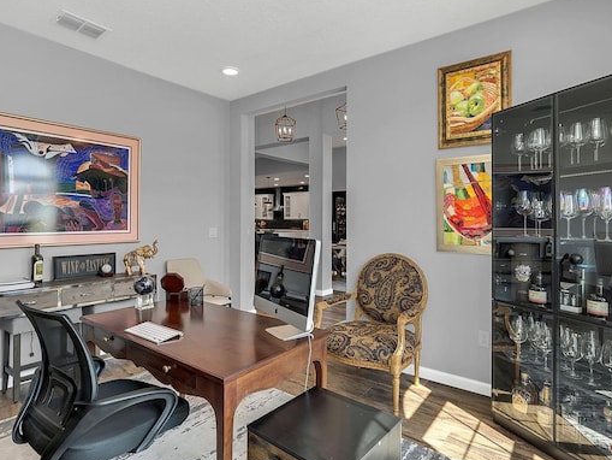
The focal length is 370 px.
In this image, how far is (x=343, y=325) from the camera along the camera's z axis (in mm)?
3107

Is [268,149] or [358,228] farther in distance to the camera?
[268,149]

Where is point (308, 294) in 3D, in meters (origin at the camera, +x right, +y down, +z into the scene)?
(0.01, 0.31, 1.77)

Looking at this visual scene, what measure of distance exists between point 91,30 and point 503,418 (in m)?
4.20

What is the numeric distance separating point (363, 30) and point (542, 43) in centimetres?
130

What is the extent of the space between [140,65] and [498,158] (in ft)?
11.1

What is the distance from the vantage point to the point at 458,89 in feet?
9.90

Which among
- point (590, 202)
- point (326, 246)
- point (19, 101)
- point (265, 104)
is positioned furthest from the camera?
point (326, 246)

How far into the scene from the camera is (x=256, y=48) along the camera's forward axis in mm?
3306

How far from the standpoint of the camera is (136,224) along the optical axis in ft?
12.6

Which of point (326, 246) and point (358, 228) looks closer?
point (358, 228)

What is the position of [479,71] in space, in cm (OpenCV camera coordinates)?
(137, -125, 293)

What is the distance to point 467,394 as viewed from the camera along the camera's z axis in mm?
2972

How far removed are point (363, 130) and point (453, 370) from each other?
7.41 ft

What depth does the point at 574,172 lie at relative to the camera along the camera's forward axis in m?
2.21

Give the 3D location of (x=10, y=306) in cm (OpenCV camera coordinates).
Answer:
(-217, 56, 267)

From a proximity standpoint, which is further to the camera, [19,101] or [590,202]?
[19,101]

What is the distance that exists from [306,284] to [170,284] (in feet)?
4.46

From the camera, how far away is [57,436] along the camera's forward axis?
1365 millimetres

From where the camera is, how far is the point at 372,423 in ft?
5.19

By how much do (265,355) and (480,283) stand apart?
6.65 ft

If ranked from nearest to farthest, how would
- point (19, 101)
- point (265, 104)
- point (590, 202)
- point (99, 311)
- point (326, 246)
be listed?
1. point (590, 202)
2. point (19, 101)
3. point (99, 311)
4. point (265, 104)
5. point (326, 246)

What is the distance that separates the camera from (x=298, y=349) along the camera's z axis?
71.6 inches
